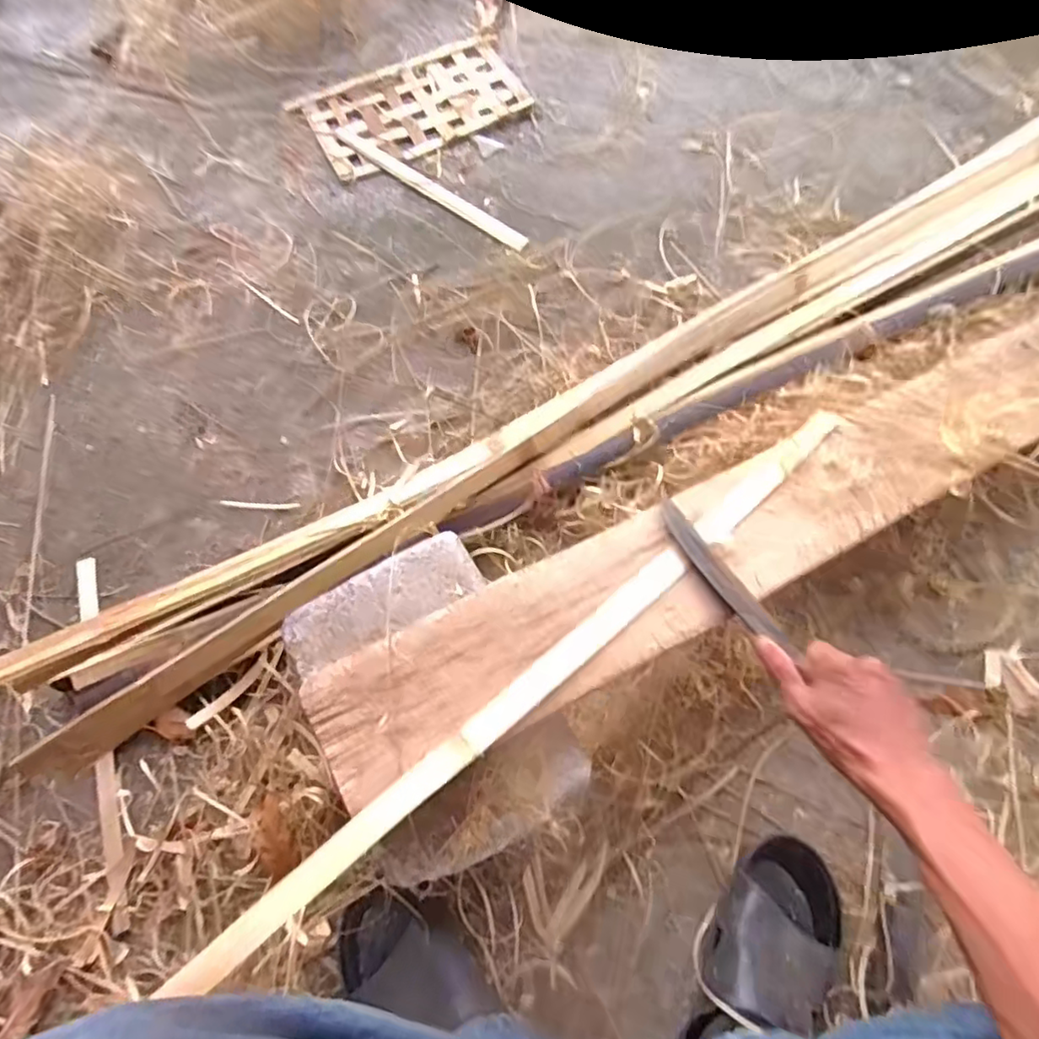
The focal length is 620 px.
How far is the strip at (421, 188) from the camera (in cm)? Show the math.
Edge pixels: (335, 130), (524, 248)
Actual size ~ 34.8 cm
Apparent size = sqrt((524 - 335)**2 + (248 - 130)**2) = 223 px
Distance = focal length * actual size / apparent size = 620 * 34.8 / 223 = 96.8 cm
